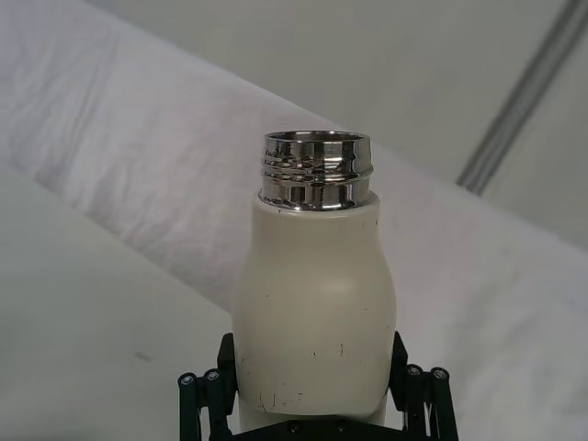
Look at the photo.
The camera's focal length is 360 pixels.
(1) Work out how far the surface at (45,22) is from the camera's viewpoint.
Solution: Around 652 millimeters
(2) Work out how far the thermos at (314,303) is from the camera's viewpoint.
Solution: Around 127 millimeters
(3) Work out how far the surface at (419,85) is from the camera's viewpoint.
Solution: Around 703 millimeters
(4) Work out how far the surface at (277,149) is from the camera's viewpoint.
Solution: Around 125 millimeters
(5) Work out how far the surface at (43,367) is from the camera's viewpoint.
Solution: Around 316 millimeters
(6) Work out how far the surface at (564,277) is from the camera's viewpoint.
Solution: Around 459 millimeters
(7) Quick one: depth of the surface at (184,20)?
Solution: Around 840 millimeters
